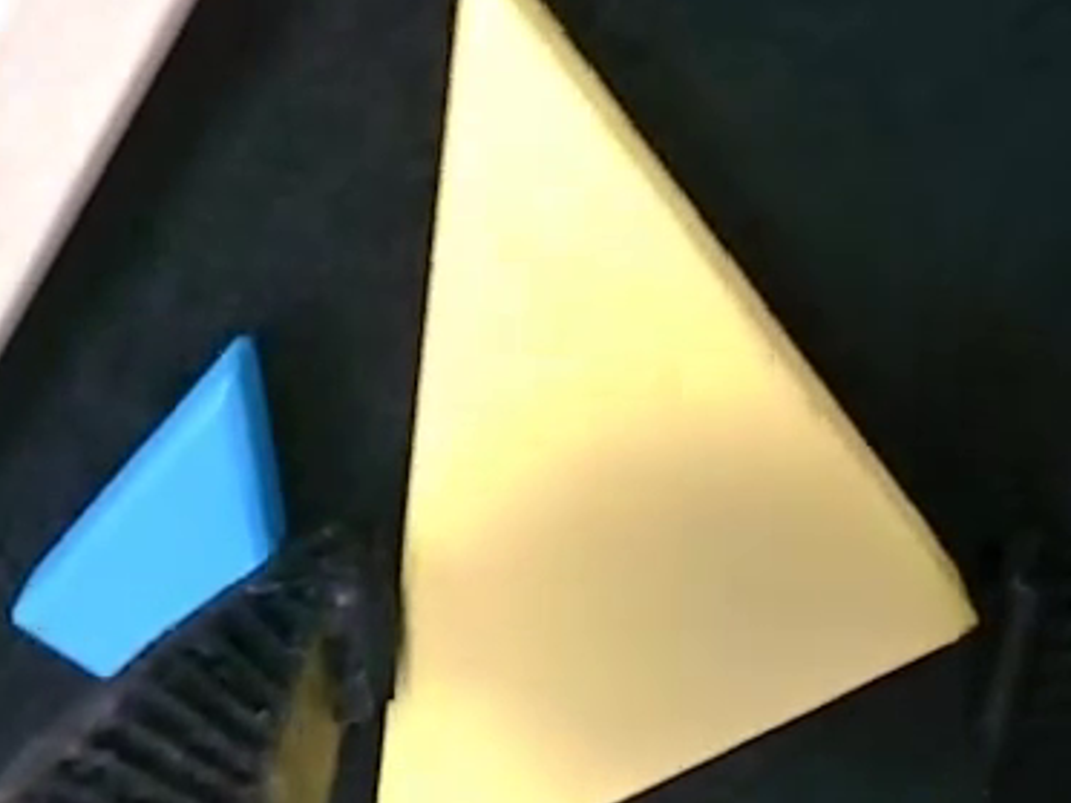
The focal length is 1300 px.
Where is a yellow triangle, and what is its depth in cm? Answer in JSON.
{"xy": [614, 545], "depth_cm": 11.5}
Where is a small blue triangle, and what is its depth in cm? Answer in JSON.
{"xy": [165, 516], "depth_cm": 12.0}
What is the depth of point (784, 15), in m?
0.097
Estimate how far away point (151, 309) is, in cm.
11.1
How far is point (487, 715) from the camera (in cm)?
12.6
